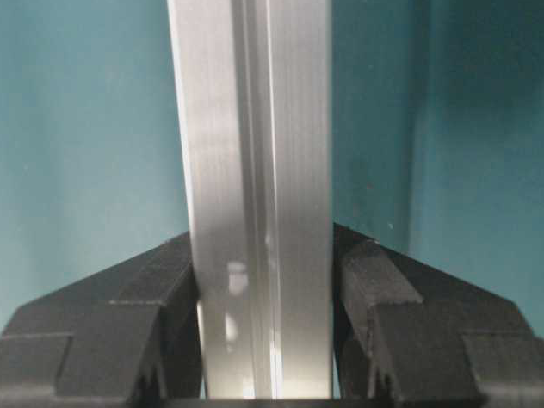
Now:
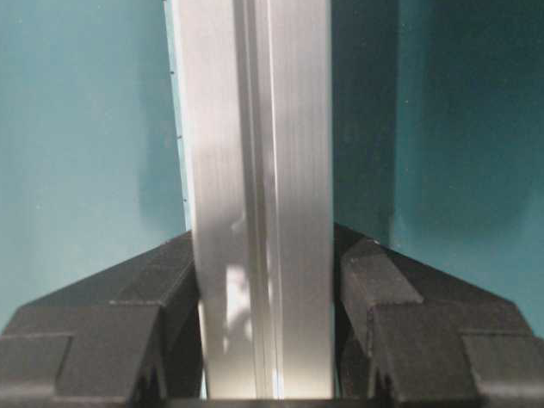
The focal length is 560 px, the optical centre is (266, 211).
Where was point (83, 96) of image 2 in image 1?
[103, 71]
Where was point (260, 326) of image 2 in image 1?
moved
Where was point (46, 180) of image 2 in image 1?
[74, 142]
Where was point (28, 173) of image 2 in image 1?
[60, 137]
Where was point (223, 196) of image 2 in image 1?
moved
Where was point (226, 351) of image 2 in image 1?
moved
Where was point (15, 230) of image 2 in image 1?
[50, 184]
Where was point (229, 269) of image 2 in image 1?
moved
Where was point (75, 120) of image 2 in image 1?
[97, 91]
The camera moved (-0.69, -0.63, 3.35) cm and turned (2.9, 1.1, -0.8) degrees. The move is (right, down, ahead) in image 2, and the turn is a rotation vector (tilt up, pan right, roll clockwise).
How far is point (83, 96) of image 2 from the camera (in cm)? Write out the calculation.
In image 1: (103, 71)
Lens distortion: small
Without the rotation = (103, 71) rotated by (-2.9, -1.1, 0.8) degrees = (95, 98)
Shift in x = 95 - 83 = 12 px
Pixels from centre = 95 - 266 = -171 px
Depth = (focal length * move right - pixels from centre * move ahead) / shift = (560 * (-0.69) - (-171) * 3.35) / 12 = (-386.4 - (-572.85)) / 12 = 186.45 / 12 = 15.5 cm
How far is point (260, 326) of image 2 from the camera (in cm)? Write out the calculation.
In image 1: it moved, so can't triangulate
Estimated depth ≈ 11.7 cm
